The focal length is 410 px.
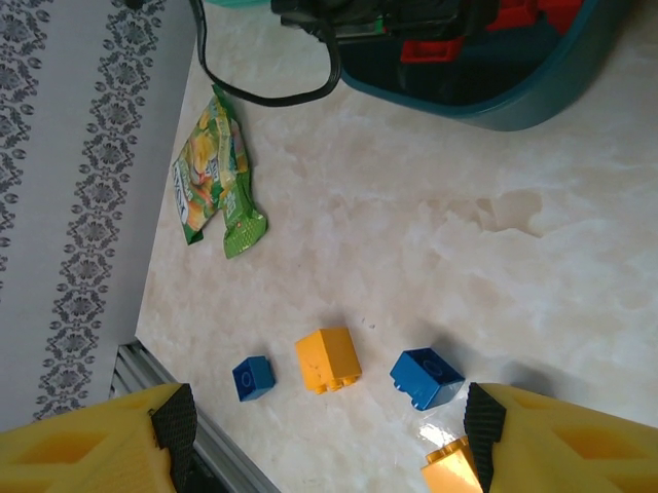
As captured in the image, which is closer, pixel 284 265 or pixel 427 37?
pixel 427 37

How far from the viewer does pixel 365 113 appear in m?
0.34

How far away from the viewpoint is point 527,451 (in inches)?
2.63

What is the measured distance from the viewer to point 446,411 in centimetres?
25.9

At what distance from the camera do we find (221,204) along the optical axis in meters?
0.46

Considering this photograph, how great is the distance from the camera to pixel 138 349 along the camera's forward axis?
2.184ft

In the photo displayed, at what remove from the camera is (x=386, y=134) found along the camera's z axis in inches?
12.59

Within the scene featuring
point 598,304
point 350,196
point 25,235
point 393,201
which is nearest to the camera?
point 598,304

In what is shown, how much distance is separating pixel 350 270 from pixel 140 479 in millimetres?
268

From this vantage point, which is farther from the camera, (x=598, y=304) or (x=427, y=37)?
(x=598, y=304)

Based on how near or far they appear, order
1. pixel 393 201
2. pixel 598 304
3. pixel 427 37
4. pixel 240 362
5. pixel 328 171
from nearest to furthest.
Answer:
pixel 427 37 < pixel 598 304 < pixel 393 201 < pixel 328 171 < pixel 240 362

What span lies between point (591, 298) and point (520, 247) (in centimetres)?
4.6

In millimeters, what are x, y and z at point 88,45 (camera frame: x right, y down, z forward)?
(-333, -285, 555)

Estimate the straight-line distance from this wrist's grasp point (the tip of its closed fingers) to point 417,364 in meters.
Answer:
0.16

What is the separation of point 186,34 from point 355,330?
0.57 meters

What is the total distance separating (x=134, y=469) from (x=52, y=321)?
65.5 cm

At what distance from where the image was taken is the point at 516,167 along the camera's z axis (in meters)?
0.24

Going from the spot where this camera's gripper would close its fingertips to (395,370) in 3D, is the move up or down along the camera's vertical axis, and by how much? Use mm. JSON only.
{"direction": "down", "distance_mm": 40}

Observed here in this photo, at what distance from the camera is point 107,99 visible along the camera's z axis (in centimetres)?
58.3

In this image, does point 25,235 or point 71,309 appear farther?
point 71,309

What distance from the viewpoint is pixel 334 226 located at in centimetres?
34.8

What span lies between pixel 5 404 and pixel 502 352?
26.78 inches

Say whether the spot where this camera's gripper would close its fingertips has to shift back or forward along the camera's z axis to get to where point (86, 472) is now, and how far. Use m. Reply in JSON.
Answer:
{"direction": "back", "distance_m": 0.037}

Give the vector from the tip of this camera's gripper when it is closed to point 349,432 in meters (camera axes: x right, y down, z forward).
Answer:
(0.015, 0.106, 0.220)

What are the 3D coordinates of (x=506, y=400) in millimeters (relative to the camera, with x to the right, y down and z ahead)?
(35, 29, 79)

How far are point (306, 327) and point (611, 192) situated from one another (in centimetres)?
24.5

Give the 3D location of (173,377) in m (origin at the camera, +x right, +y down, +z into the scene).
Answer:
(-0.214, 0.174, 0.552)
